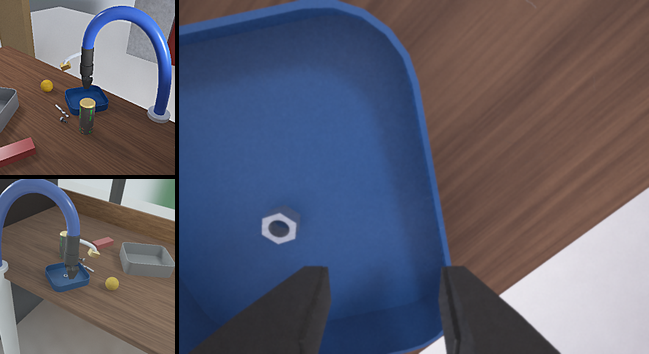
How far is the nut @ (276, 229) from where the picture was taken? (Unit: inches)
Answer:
The nut @ (276, 229) has a depth from the camera of 6.2 inches.
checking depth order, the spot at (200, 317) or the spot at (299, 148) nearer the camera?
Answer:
Of the spot at (200, 317) and the spot at (299, 148), the shallower in depth is the spot at (299, 148).
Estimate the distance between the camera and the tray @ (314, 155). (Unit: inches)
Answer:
Measured from the camera, the tray @ (314, 155) is 5.7 inches away.
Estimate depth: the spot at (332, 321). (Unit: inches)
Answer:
The range from the camera to the spot at (332, 321) is 7.4 inches.
